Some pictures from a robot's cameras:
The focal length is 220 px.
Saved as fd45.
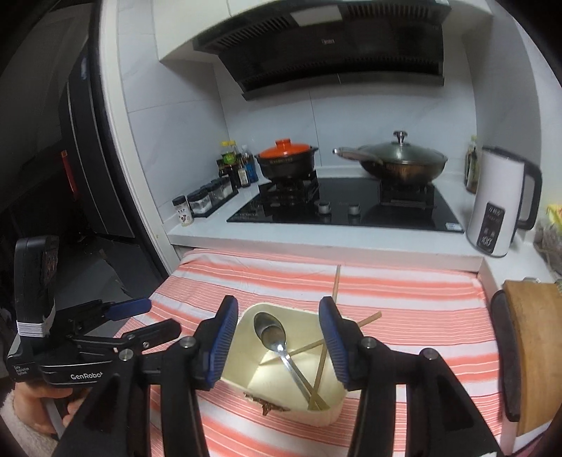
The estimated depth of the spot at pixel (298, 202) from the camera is 74.5 centimeters.
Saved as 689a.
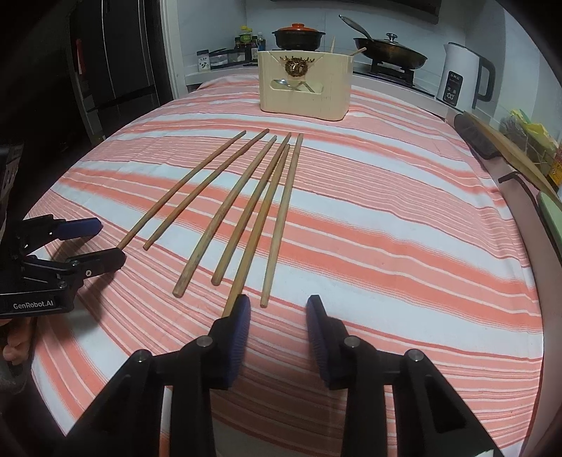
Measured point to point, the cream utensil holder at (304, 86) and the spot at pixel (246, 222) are 28.1 centimeters apart.
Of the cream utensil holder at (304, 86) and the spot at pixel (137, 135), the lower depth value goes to the cream utensil holder at (304, 86).
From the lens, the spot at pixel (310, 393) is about 9.3 centimeters away.
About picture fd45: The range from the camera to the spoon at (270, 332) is 30.1 centimeters.
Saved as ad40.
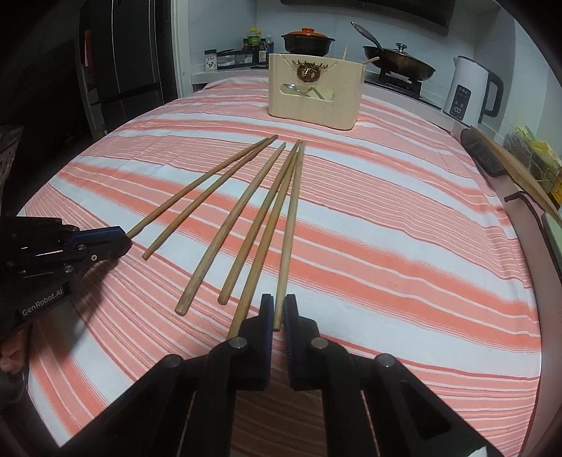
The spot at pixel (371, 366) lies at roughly 6.0 centimeters from the camera.
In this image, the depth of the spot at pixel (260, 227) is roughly 16.6 centimeters.
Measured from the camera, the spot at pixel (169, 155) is 25.1 centimeters away.
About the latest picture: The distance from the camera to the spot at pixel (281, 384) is 9.6 centimeters.
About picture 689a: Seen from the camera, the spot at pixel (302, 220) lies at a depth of 17.1 centimeters.
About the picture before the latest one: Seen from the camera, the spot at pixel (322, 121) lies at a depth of 31.6 centimeters.
